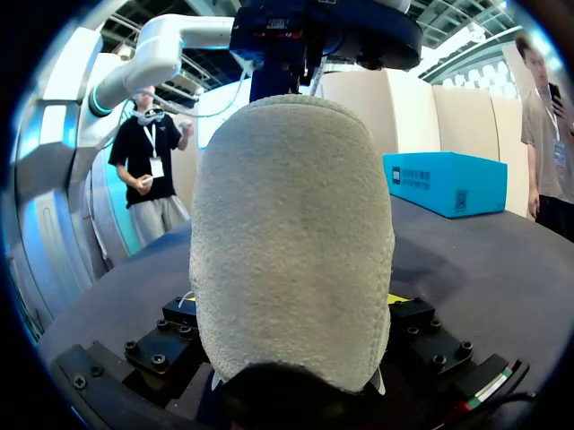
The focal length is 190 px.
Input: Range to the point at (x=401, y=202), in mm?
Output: 483 millimetres
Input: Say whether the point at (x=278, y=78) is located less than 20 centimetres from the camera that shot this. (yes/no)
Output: yes
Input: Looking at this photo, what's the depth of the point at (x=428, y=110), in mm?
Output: 1408 millimetres
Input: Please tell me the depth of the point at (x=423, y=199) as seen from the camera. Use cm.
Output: 40.0 centimetres
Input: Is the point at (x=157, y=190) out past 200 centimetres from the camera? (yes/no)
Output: no
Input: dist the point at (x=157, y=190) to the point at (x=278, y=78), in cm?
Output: 111.2 centimetres
